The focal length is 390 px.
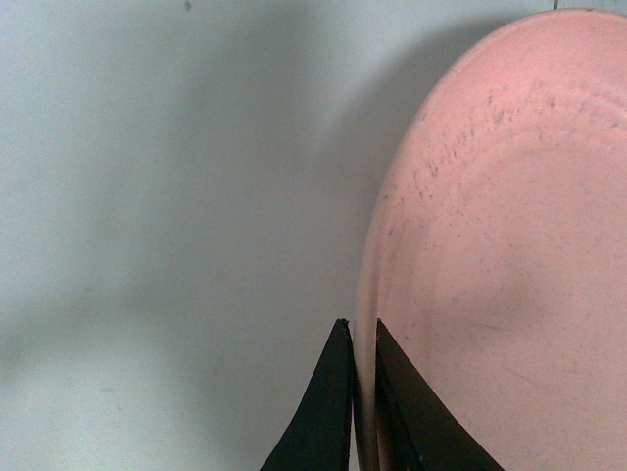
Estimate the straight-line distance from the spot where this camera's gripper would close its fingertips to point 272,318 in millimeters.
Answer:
30

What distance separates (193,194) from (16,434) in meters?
0.080

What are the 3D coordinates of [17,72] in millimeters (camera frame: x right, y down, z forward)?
(-86, -49, 113)

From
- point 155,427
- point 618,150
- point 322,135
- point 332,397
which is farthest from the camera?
point 618,150

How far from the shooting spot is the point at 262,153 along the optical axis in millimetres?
128

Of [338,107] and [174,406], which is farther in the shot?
[338,107]

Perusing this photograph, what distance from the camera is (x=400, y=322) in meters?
0.116

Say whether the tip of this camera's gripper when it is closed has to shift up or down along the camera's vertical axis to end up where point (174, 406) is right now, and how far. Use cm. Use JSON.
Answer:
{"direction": "down", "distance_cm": 2.7}

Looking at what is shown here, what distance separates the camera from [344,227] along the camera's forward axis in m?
0.131

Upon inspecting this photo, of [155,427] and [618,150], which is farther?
[618,150]

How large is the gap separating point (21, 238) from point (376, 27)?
0.444 feet

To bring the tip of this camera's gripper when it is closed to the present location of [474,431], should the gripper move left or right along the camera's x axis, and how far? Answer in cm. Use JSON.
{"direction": "right", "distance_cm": 4.1}

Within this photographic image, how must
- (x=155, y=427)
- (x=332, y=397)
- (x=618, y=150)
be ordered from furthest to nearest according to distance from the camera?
(x=618, y=150), (x=155, y=427), (x=332, y=397)

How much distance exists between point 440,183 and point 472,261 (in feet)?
0.091

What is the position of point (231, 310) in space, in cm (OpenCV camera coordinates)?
(-2.5, 2.1, 12.0)

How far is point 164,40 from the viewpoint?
0.124 m

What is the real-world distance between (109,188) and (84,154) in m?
0.012

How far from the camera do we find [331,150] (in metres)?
0.134

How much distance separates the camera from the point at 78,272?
0.364 feet

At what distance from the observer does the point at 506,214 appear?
0.444 feet

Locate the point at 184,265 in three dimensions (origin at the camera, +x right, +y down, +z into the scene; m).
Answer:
(-0.039, 0.007, 0.118)

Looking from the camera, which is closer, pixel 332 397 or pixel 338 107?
pixel 332 397

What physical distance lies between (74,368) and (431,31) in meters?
0.165

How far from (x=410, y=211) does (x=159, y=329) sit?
8.3 centimetres

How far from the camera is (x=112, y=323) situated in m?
0.112

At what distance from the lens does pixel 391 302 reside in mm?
115

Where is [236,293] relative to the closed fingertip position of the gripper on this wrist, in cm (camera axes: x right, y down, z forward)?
(-3.3, -0.5, 2.0)
